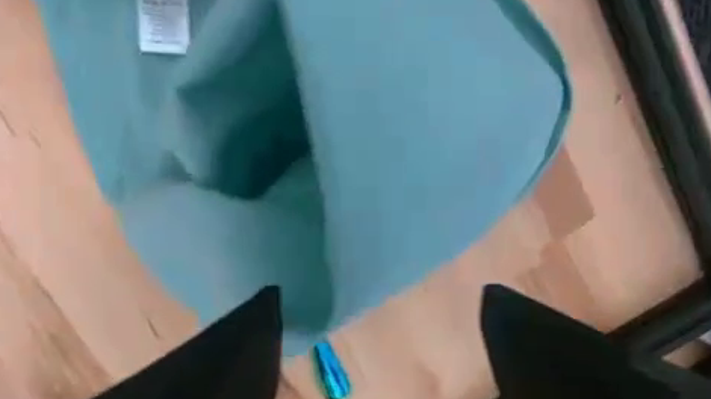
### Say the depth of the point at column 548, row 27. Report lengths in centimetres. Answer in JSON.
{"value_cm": 29.5}

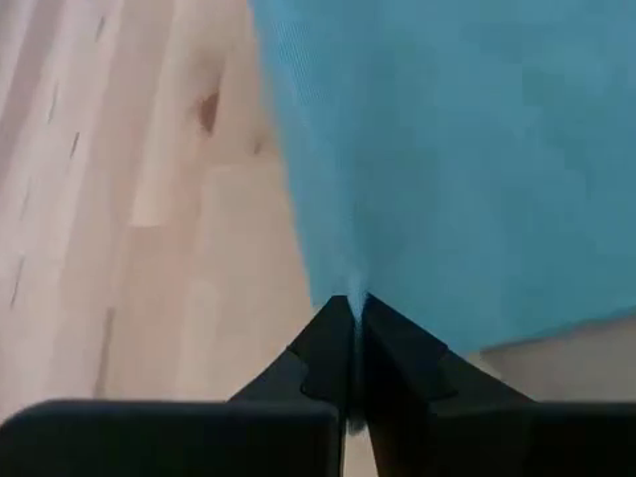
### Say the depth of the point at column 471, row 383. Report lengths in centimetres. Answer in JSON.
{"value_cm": 6.2}

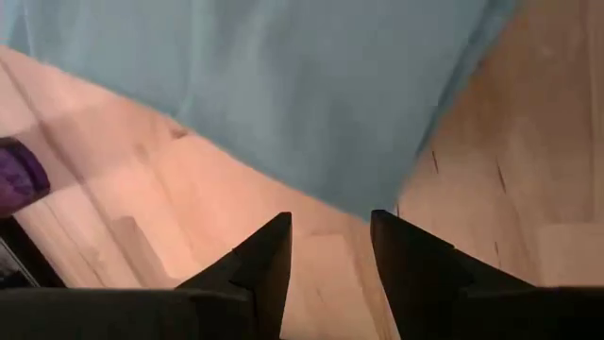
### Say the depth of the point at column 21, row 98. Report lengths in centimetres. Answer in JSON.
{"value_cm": 23.5}

